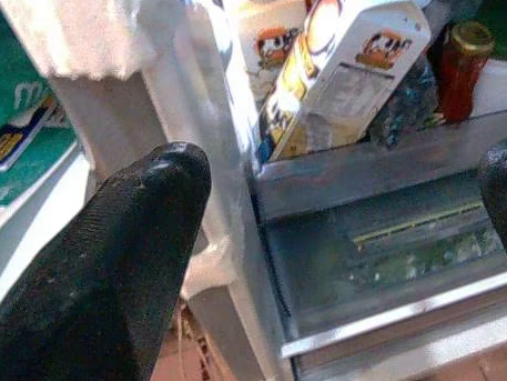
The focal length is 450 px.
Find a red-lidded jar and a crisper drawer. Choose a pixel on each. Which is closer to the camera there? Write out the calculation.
Red-lidded jar: at (469, 40), depth ≈ 37.8 cm
Crisper drawer: at (398, 273), depth ≈ 46.6 cm
Comparison: 37.8 < 46.6
Closer to the camera: red-lidded jar
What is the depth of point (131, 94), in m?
0.125
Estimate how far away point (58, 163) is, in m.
0.392
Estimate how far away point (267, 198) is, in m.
0.420
